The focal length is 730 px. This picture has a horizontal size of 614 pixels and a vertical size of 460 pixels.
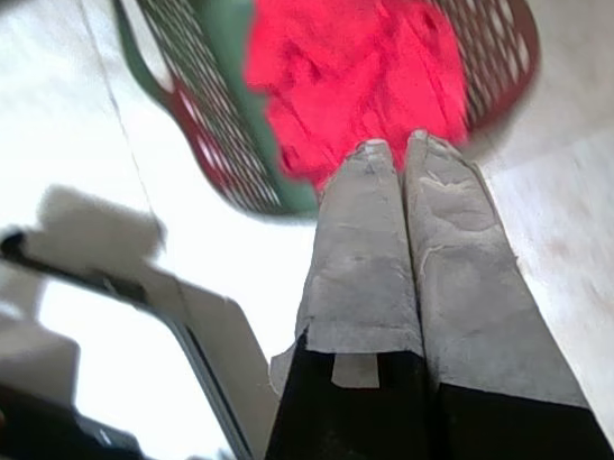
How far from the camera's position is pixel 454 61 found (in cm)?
68.6

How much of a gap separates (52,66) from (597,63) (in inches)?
25.05

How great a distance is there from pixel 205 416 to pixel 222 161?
0.20m

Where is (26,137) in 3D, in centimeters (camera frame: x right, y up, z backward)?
(-32.4, 10.8, -84.9)

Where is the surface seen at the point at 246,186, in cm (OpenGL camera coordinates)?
(-5.0, 3.7, -60.7)

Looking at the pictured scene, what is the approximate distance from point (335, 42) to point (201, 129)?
264 millimetres

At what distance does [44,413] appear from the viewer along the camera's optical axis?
0.57 meters

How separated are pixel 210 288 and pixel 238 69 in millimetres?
253

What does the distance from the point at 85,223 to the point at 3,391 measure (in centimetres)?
29.0

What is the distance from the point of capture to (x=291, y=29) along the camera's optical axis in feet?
2.57

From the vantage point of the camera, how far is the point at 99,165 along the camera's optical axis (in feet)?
2.75

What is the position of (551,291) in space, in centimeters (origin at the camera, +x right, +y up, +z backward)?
(26.6, -6.6, -77.7)

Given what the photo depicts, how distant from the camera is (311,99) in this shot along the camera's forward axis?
2.488 ft

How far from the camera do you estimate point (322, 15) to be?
30.78 inches

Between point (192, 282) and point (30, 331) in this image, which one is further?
point (192, 282)

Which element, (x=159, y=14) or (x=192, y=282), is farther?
(x=192, y=282)

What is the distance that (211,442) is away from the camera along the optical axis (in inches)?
21.85

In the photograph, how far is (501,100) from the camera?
57.3cm

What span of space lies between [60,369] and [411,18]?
0.46 metres

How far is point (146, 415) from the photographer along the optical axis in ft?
1.84
